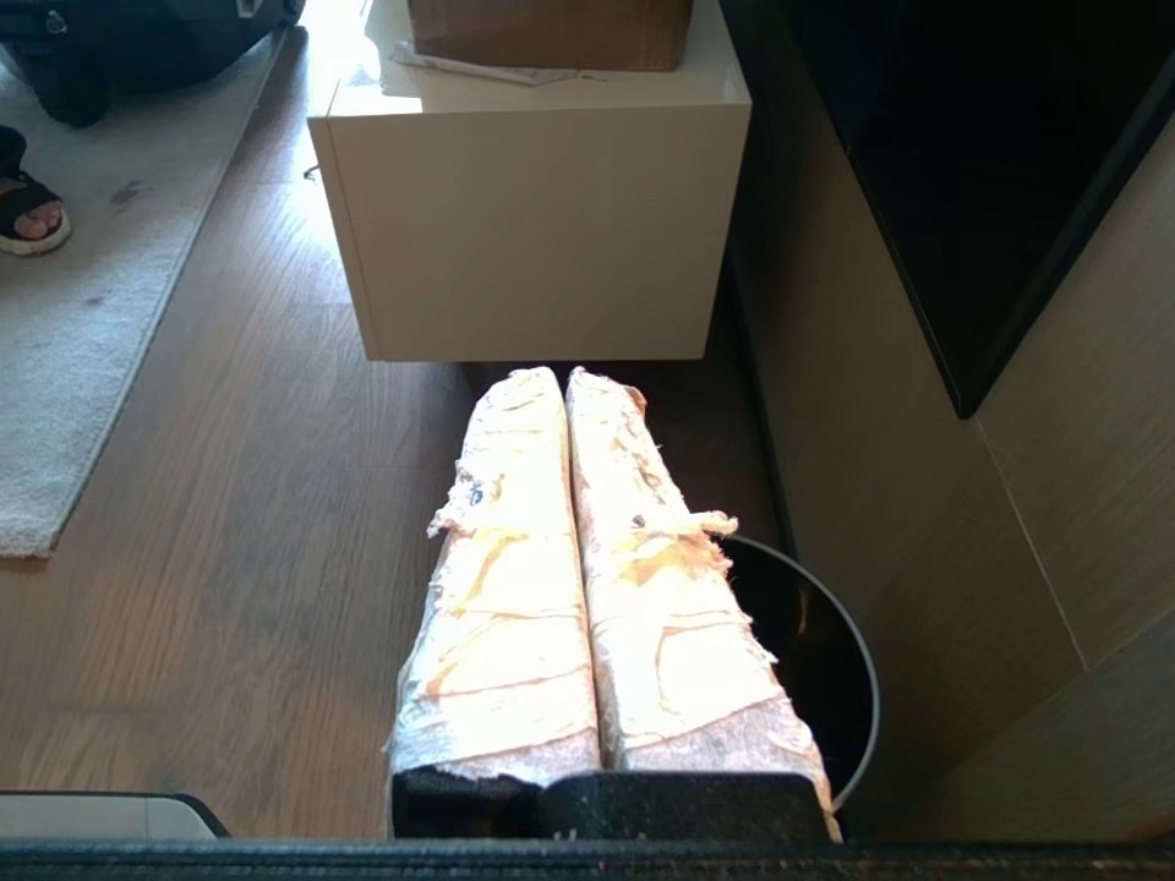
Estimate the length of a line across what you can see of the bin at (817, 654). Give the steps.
Physical span ~ 14.8 cm
Endpoints: (767, 546), (869, 768)
Span in pixels = sqrt((869 - 767)**2 + (768 - 546)**2) = 244 px
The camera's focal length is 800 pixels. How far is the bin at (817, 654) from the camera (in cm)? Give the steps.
Distance = focal length * physical span / span in pixels = 800 * 14.8 / 244 = 48.5 cm
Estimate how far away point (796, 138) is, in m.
0.803
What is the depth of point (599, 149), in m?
0.702
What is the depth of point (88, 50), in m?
1.417
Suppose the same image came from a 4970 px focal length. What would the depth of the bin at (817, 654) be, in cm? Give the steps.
Distance = focal length * physical span / span in pixels = 4970 * 14.8 / 244 = 301.5 cm
